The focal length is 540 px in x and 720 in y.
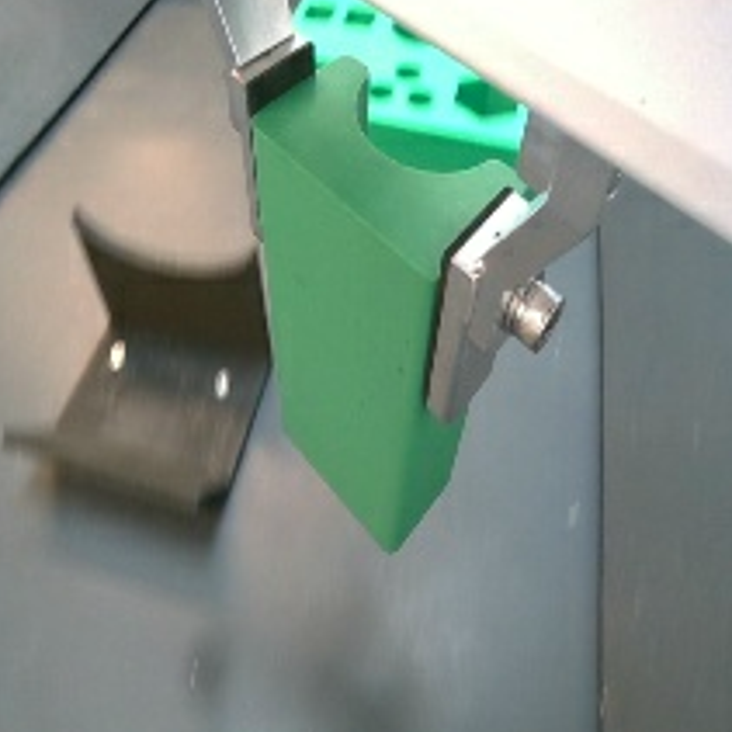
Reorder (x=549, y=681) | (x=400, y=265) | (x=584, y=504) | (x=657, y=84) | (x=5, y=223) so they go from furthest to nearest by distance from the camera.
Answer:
1. (x=5, y=223)
2. (x=584, y=504)
3. (x=549, y=681)
4. (x=400, y=265)
5. (x=657, y=84)

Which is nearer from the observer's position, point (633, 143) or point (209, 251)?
point (633, 143)

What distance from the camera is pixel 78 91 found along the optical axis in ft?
1.765

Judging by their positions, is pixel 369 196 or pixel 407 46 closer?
pixel 369 196

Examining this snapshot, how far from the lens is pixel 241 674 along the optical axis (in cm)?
26.1

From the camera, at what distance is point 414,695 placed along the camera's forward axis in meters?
0.258

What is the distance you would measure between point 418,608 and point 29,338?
0.303 meters

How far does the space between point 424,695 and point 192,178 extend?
14.36 inches

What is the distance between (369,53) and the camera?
465 mm

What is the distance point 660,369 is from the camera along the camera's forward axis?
31.4 cm

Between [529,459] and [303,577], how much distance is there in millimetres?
143

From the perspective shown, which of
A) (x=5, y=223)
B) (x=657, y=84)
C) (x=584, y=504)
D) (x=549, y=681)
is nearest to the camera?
(x=657, y=84)

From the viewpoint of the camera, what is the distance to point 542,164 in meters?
0.095

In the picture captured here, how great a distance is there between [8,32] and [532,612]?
22.77 inches

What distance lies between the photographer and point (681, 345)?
311 mm

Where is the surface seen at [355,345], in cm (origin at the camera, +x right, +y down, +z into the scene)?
(-0.3, -0.4, 14.0)

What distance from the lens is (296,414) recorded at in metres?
0.190

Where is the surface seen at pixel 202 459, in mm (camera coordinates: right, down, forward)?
(-97, 42, 315)

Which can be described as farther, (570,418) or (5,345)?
(5,345)

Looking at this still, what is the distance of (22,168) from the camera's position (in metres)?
0.475

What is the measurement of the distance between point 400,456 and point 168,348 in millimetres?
251

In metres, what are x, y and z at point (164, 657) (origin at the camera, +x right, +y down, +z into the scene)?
(-0.102, 0.111, 0.264)

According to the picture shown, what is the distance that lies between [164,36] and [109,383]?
38.2 cm
